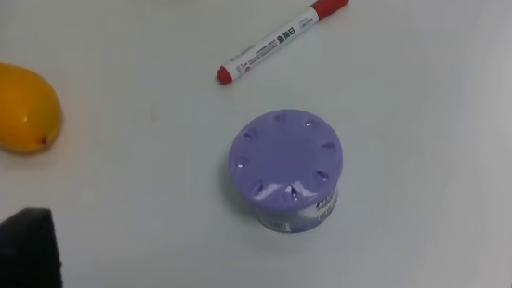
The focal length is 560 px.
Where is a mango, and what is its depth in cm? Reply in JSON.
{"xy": [20, 108], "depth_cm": 41.9}
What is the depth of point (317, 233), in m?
0.380
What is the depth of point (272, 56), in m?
0.480
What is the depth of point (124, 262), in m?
0.383
